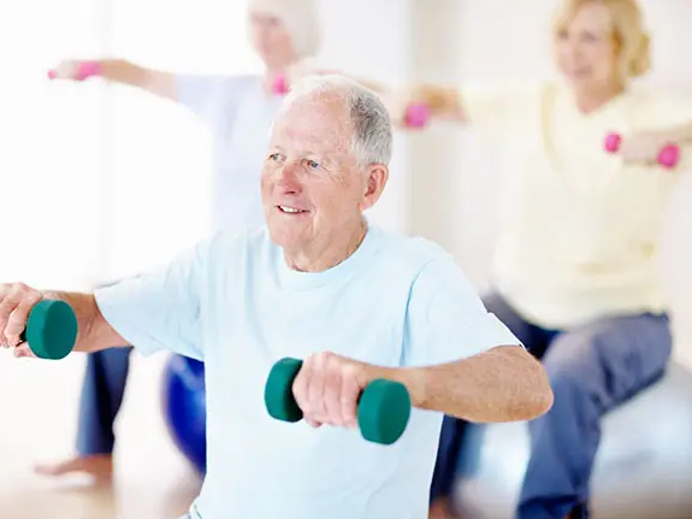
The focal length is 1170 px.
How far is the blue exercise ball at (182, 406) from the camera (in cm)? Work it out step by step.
Endpoints: (194, 359), (197, 472)
Physical size ≈ 28.4 cm
Apparent size = √((197 − 194)² + (472 − 359)²) = 113 px
Depth = focal length × physical size / apparent size = 1170 × 28.4 / 113 = 294.1 cm
